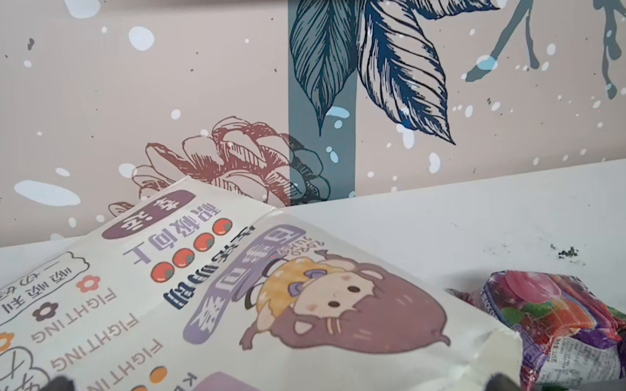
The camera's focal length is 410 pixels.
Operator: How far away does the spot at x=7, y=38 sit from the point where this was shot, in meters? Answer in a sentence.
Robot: From where the picture was taken, the spot at x=7, y=38 is about 0.349 m away.
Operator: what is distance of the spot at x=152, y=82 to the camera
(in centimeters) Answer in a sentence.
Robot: From the lens, the spot at x=152, y=82 is about 41.1 cm away.
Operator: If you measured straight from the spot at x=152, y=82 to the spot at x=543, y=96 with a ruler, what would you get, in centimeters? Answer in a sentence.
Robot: The estimated distance from the spot at x=543, y=96 to the spot at x=152, y=82 is 50.1 cm.
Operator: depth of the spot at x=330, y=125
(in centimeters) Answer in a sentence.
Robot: The estimated depth of the spot at x=330, y=125 from the camera is 50.1 cm.
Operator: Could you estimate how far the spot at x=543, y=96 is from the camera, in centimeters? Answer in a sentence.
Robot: The range from the camera to the spot at x=543, y=96 is 57.1 cm.
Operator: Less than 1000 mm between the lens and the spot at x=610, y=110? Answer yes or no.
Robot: yes
